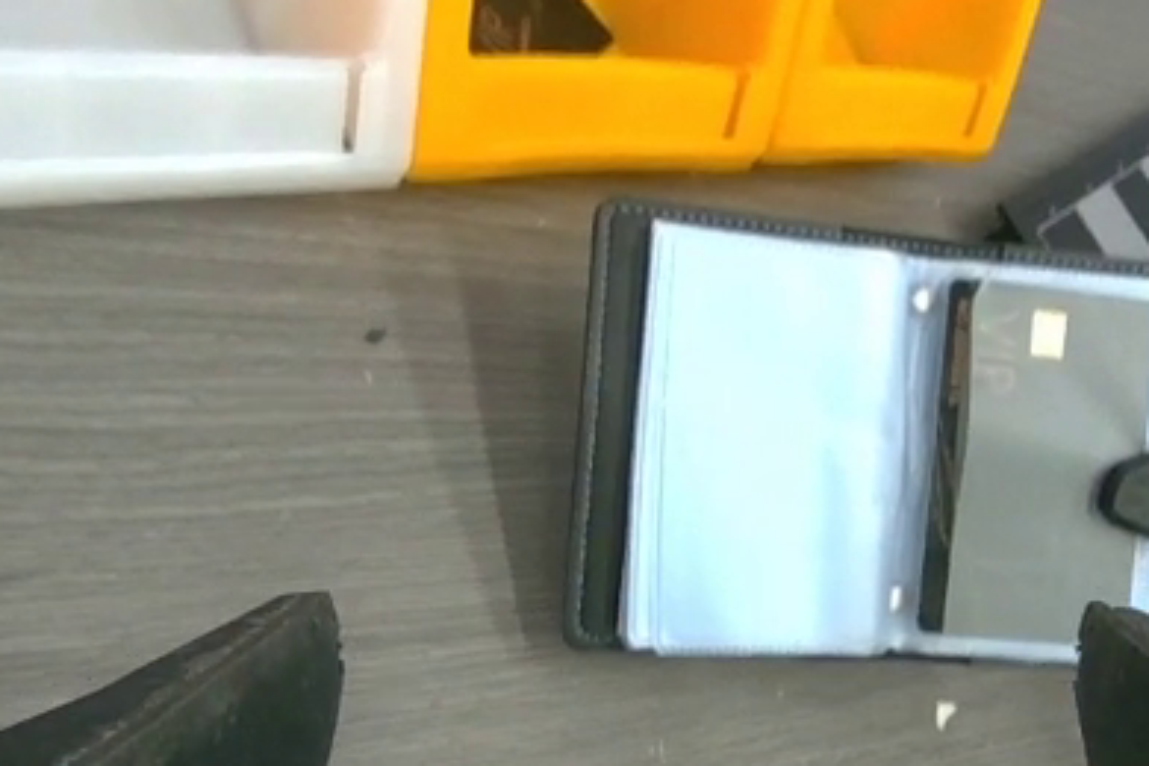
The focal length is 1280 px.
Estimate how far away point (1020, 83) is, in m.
0.557
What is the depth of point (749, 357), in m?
0.294
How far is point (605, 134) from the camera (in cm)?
33.1
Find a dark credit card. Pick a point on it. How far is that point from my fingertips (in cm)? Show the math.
Where the fingertips would meet: pixel (701, 629), depth: about 14.9 cm
Dark credit card: pixel (1038, 455), depth: about 30.4 cm
Ahead = object depth - fingertip depth = 30.4 - 14.9 = 15.5 cm
Right of the fingertips: about 7.7 cm
Down from the fingertips: about -2.2 cm
Straight-line distance = sqrt(ahead^2 + right^2 + down^2) = sqrt(15.5^2 + 7.7^2 + (-2.2)^2) = 17.4 cm
